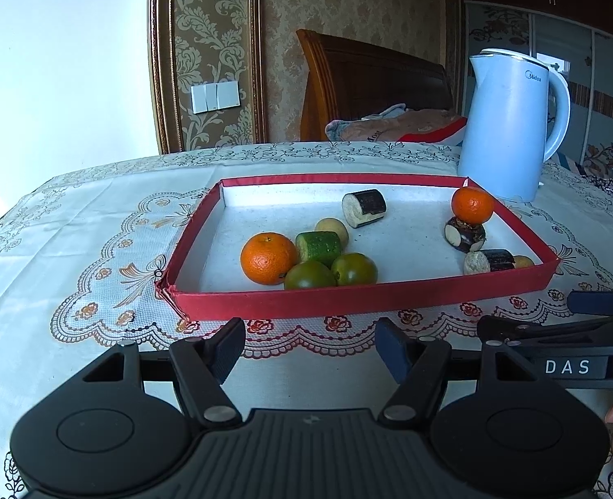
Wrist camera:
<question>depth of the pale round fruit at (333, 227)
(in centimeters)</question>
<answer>~27.0 cm</answer>
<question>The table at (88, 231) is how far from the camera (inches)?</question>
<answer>~12.6 in</answer>
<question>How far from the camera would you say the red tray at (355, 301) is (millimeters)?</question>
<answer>~201 mm</answer>
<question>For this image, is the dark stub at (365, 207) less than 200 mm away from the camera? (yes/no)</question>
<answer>no</answer>
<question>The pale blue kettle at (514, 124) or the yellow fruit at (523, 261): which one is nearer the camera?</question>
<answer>the yellow fruit</answer>
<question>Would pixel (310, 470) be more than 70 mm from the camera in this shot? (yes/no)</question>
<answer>no</answer>
